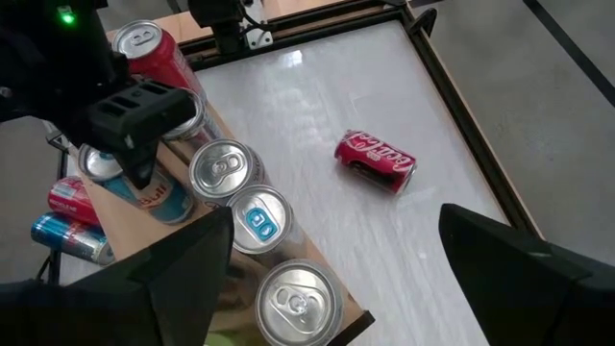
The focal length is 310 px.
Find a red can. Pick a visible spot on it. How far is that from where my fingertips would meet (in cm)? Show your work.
Where the fingertips would meet: pixel (337, 224), depth ≈ 10.9 cm
Red can: pixel (372, 158), depth ≈ 47.3 cm
Forward = object depth − fingertip depth = 47.3 − 10.9 = 36.4 cm
Right of the fingertips ≈ 8.9 cm
Down from the fingertips ≈ -3.9 cm
Distance = √(forward² + right² + down²) = √(36.4² + 8.9² + (-3.9)²) = 37.7 cm
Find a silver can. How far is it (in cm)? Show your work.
Location: (227, 167)
Edge pixels: (192, 185), (256, 154)
Size in the image = √((256 − 192)² + (185 − 154)²) = 71 px
Actual size ≈ 5.8 cm
Depth = focal length × actual size / size in the image = 310 × 5.8 / 71 = 25.3 cm
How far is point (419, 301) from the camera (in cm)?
44.7
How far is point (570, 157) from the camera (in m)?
1.391
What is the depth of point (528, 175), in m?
1.372
